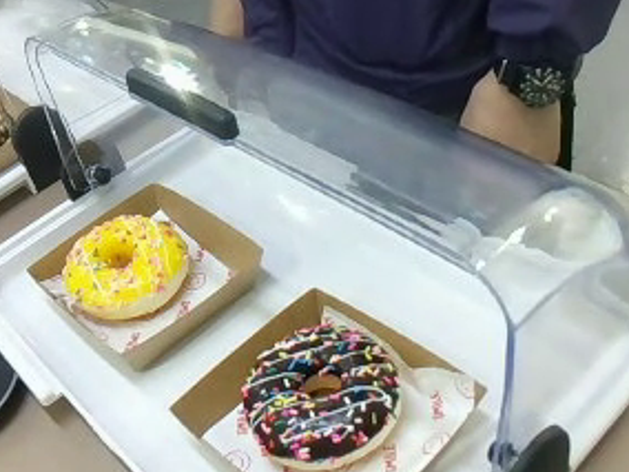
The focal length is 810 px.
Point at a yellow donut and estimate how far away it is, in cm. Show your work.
Position in the image: (125, 271)
Edges: (65, 268), (187, 268)
Span in the image = 187 − 65 = 122 px
Actual span ≈ 8.9 cm
Distance from the camera = focal length × actual span ÷ span in the image = 810 × 8.9 ÷ 122 = 59.1 cm
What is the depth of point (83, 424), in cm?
53.9
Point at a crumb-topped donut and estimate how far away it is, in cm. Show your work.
Position in the image: (320, 393)
Edges: (253, 432), (394, 362)
Span in the image = √((394 − 253)² + (432 − 362)²) = 157 px
Actual span ≈ 9.1 cm
Distance from the camera = focal length × actual span ÷ span in the image = 810 × 9.1 ÷ 157 = 46.9 cm
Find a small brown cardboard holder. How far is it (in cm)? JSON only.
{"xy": [138, 342], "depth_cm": 53.6}
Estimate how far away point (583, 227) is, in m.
0.33
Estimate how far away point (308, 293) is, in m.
0.52
